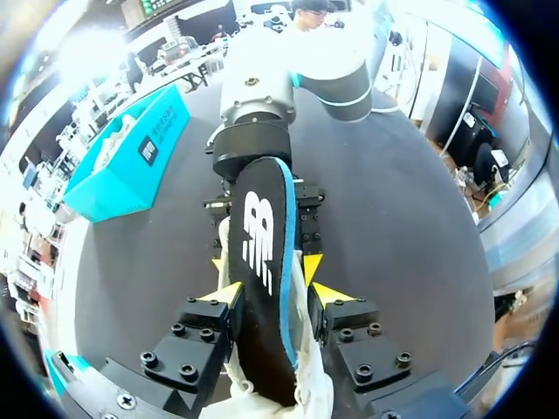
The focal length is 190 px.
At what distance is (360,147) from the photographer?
12.63 inches

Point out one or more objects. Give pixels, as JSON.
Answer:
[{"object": "insole", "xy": [262, 261]}]

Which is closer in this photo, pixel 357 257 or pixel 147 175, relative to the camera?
pixel 357 257

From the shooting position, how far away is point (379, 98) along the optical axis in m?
0.43

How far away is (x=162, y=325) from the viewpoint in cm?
20.2

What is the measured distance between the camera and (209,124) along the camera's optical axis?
0.44 metres

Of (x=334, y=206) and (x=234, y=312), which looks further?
(x=334, y=206)

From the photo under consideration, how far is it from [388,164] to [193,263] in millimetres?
373

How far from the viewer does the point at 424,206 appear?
0.24 meters

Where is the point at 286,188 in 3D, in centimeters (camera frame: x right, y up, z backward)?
(0.4, 1.3, -10.0)

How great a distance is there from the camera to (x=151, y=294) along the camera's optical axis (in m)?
0.23

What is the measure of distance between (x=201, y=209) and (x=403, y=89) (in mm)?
1930

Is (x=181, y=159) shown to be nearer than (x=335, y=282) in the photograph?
No

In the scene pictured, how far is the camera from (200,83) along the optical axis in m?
1.57

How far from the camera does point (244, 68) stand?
0.17 metres

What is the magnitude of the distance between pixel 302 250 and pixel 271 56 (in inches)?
9.78

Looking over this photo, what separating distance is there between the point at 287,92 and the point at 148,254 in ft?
1.09

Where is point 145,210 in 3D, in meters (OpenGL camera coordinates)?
(-0.278, 0.006, -0.317)
